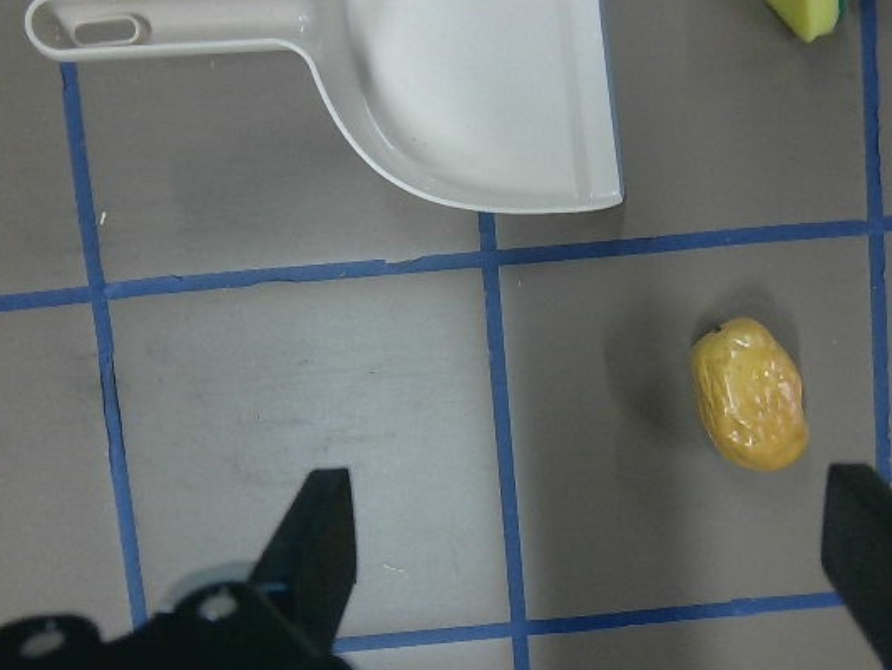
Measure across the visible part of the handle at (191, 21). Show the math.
True size ~ 13.9 cm
Endpoints: (25, 29), (310, 17)
Size in pixels = sqrt((310 - 25)**2 + (29 - 17)**2) = 285 px
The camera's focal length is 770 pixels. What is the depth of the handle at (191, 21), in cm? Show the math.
Depth = focal length * true size / size in pixels = 770 * 13.9 / 285 = 37.6 cm
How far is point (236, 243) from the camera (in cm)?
47.9
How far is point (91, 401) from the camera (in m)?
0.47
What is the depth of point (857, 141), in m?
0.48
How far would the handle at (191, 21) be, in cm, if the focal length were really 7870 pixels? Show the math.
Depth = focal length * true size / size in pixels = 7870 * 13.9 / 285 = 383.8 cm
